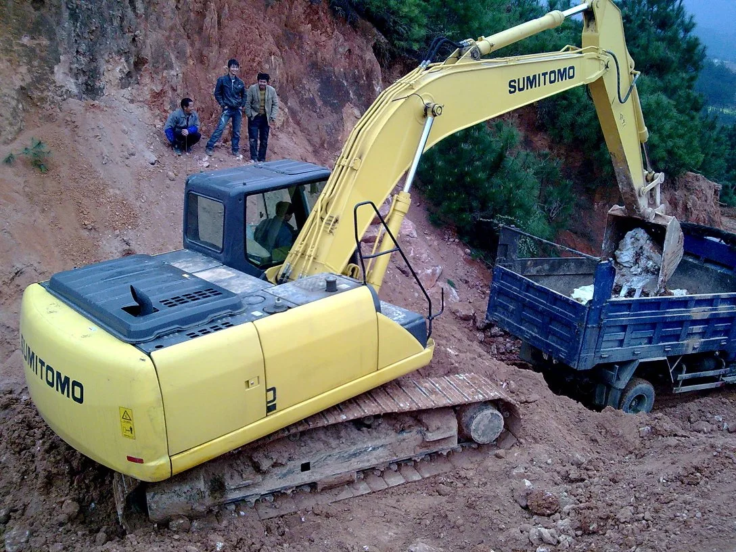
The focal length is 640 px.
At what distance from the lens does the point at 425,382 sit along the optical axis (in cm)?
546

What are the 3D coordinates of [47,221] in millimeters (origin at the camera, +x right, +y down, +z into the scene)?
(-3868, -656, 7695)

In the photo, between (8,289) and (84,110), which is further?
(84,110)

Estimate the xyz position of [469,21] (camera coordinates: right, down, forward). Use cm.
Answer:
(185, -467, 1170)

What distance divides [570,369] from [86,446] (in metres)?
4.99

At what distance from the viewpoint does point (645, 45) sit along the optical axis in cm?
1464

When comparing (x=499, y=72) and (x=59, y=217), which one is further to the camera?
(x=59, y=217)

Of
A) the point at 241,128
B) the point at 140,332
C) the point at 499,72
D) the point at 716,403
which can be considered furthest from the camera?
the point at 241,128

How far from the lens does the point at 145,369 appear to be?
3650 mm

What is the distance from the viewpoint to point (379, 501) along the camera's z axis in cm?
496

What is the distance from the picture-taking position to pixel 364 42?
39.1 feet

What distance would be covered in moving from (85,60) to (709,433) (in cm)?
880

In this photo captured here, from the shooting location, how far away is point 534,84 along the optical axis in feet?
20.8

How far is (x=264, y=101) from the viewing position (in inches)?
370

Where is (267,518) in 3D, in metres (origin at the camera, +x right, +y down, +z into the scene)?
(-0.73, 1.77, 4.66)

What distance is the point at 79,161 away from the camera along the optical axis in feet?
27.2

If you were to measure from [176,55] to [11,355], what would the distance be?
17.2 ft

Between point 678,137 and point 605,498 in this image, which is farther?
point 678,137

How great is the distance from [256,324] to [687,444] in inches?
158

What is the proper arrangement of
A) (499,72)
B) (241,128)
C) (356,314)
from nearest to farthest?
1. (356,314)
2. (499,72)
3. (241,128)

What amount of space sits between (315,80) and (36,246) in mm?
5794

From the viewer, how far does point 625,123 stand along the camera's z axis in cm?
741

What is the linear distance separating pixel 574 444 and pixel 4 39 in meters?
8.25
